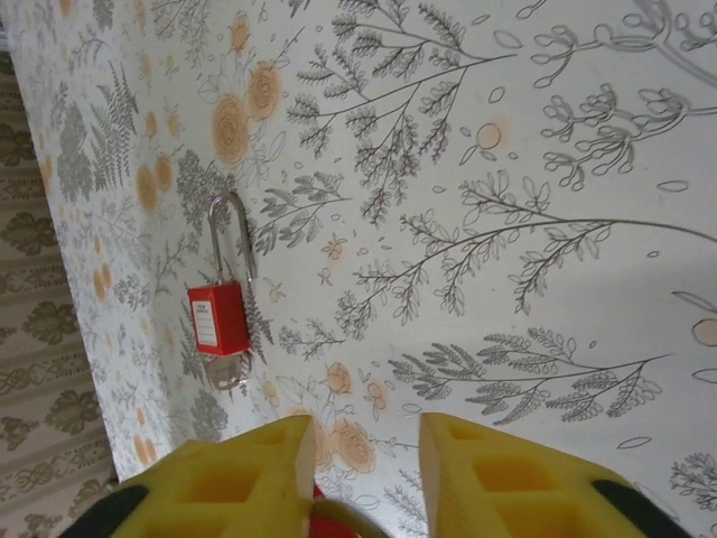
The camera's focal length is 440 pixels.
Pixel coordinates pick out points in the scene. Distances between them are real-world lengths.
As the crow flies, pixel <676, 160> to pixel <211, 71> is 10 inches.
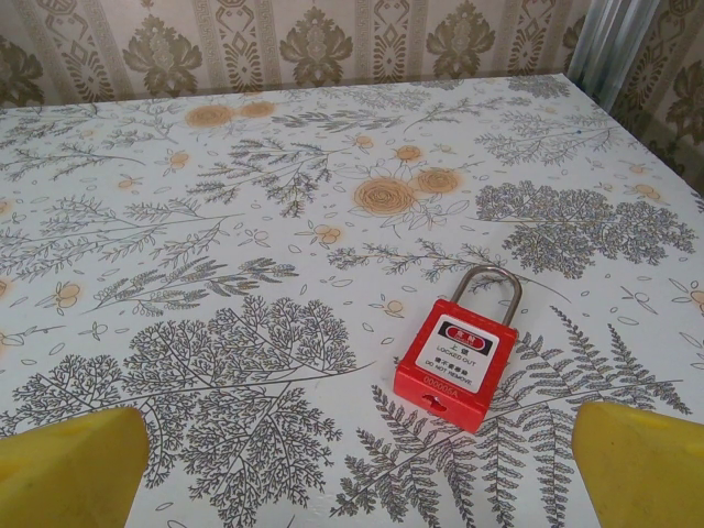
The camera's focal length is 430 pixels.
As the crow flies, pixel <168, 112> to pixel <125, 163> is 3 inches.
